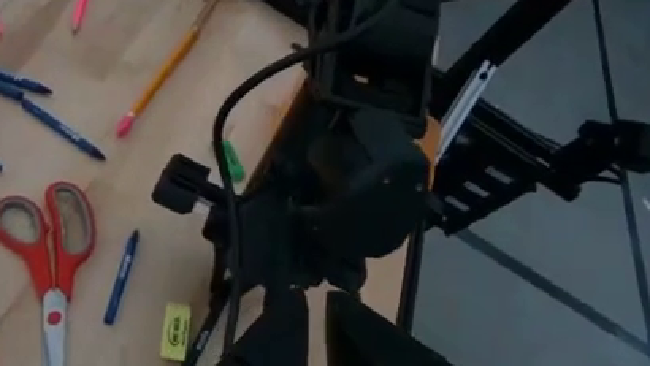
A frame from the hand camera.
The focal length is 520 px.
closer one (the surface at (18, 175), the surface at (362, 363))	the surface at (362, 363)
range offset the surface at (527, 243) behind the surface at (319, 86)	2.02 m
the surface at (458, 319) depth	1.90 m
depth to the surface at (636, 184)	3.18 m
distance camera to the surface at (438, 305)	1.88 m
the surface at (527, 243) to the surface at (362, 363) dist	2.44 m
